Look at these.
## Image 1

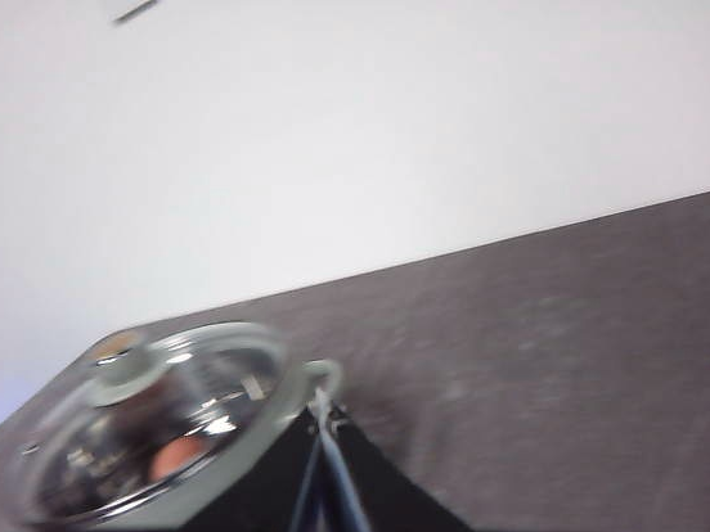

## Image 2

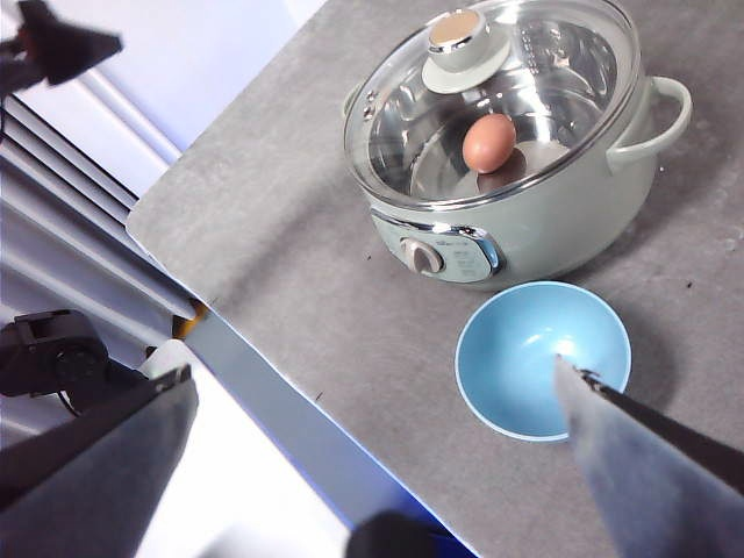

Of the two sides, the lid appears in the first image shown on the left.
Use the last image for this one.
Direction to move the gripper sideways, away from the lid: left.
